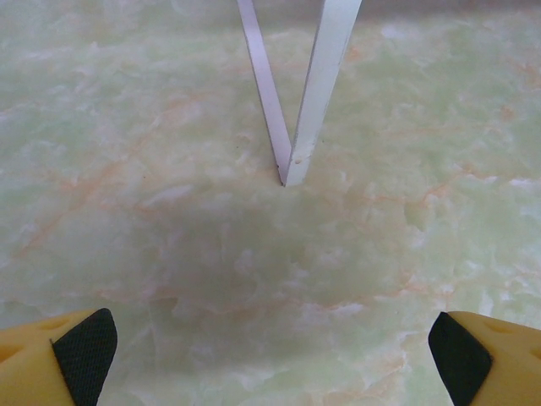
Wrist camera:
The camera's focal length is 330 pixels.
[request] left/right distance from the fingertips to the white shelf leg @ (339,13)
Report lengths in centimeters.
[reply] Best guess: 1.8cm right.
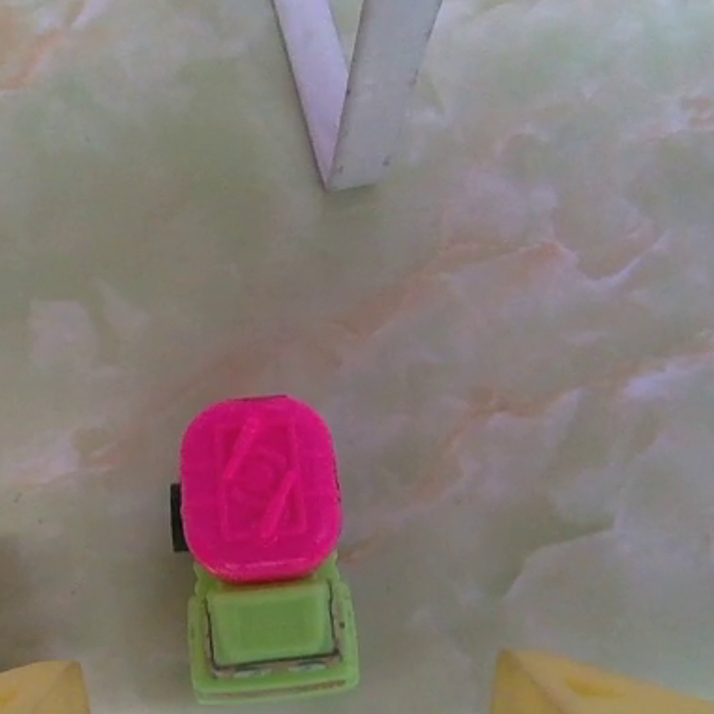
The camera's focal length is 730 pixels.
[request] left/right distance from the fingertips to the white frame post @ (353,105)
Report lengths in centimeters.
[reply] Best guess: 1.1cm right.
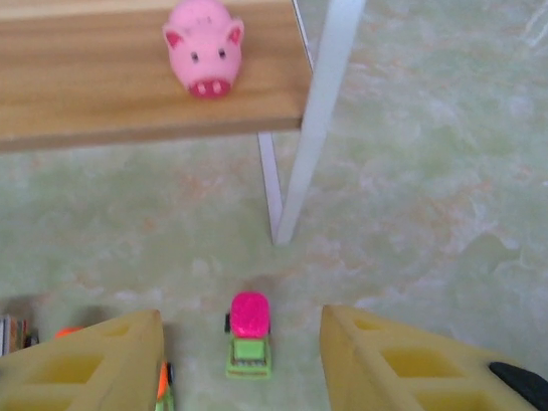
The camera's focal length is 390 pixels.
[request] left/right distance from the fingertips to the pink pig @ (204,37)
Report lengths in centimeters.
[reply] Best guess: 1.4cm left.
